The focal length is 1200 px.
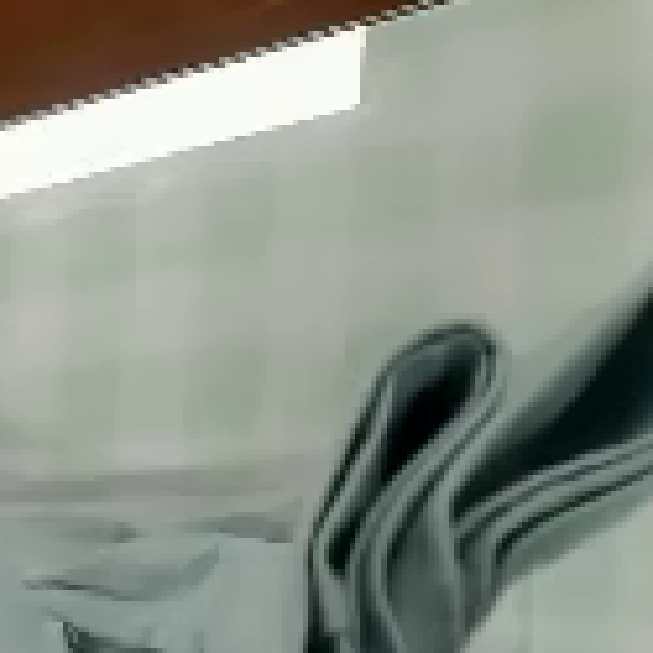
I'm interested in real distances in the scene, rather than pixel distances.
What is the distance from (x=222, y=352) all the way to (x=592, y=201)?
16.5 cm

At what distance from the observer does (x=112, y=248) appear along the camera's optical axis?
0.557 m

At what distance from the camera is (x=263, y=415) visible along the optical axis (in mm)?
481

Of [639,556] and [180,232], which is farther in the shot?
[180,232]

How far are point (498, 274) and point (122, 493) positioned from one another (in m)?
0.190

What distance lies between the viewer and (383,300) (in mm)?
466

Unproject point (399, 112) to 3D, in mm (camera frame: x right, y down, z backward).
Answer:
(29, -85, -490)

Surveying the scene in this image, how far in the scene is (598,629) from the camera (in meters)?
0.384

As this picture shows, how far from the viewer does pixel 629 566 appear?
1.259ft

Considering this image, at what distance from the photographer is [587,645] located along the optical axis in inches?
15.14

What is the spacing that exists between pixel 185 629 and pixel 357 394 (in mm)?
118

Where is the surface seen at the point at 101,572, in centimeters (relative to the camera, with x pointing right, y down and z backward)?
(-9.4, 10.2, -49.4)

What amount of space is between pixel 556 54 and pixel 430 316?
10.8cm

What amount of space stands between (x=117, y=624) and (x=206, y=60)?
25.2cm

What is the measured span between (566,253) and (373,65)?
12.7 centimetres

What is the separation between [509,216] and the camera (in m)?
0.447

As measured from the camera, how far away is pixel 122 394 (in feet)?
1.728

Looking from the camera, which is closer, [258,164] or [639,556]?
[639,556]

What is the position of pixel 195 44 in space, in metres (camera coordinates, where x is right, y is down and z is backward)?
(-0.058, -0.126, -0.558)

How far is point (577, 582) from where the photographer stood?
392 millimetres
